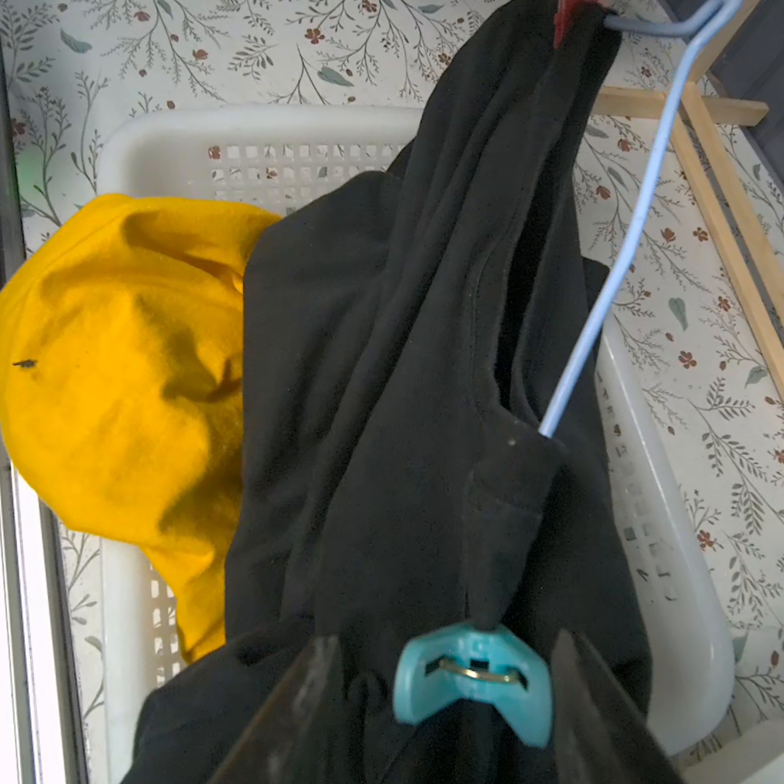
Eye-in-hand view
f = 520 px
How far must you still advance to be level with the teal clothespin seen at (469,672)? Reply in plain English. The fingertips would come level with the teal clothespin seen at (469,672) after a forward move of 17 mm.
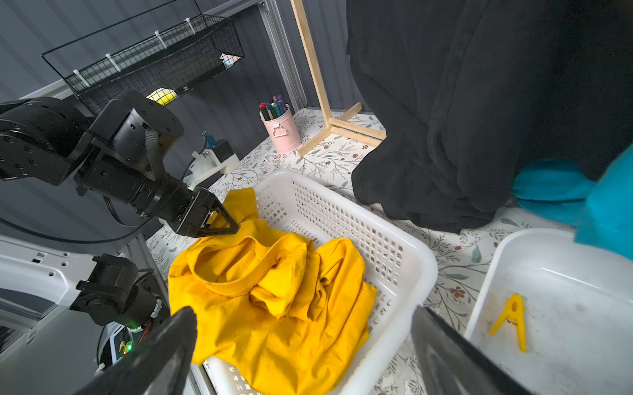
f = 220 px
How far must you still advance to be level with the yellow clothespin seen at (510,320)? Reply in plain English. The fingertips would come level with the yellow clothespin seen at (510,320) after a forward move of 112 mm.
